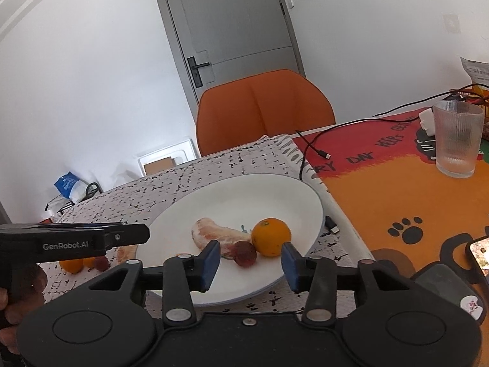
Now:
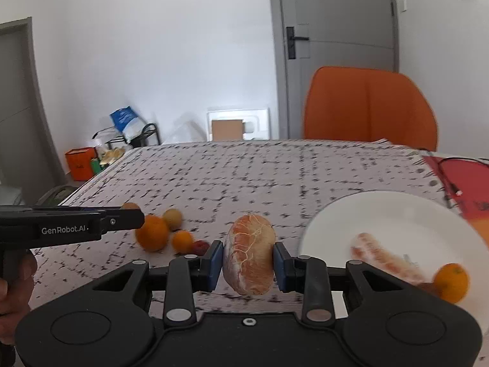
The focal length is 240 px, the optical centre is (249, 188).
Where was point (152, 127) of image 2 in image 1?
[94, 186]
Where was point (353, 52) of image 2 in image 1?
[253, 61]
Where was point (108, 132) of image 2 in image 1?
[57, 201]
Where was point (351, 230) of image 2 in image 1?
[192, 219]
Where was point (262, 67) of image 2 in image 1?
[175, 102]
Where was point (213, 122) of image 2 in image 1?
[145, 166]
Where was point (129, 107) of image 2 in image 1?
[70, 173]
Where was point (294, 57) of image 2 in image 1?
[201, 84]
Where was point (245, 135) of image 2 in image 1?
hidden
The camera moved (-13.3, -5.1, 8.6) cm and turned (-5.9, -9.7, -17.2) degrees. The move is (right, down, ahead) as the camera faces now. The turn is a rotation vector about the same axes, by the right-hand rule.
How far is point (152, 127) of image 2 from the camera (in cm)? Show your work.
Same point in image 1: (94, 186)
Lens distortion: too large to triangulate
Depth by eye: about 184.3 cm
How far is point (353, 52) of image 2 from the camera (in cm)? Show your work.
Same point in image 1: (253, 61)
Lens distortion: too large to triangulate
Depth by eye: about 131.5 cm
